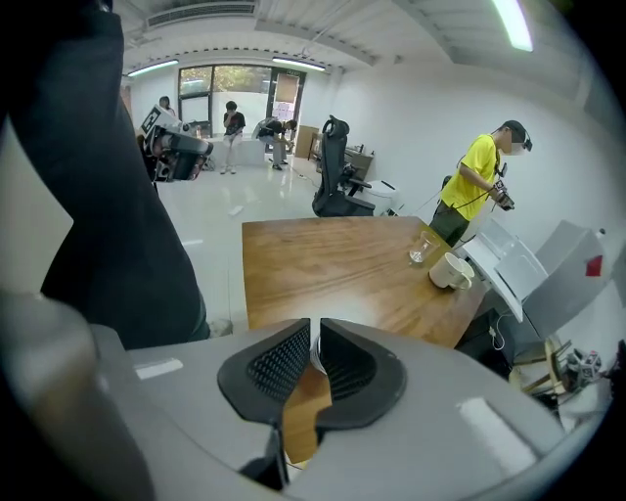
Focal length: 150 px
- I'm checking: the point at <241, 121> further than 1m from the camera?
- Yes.
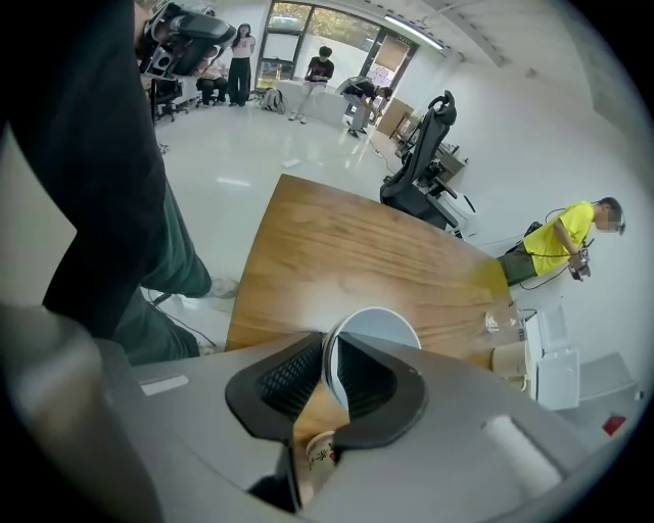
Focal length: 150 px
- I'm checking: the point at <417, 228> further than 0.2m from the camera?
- Yes.
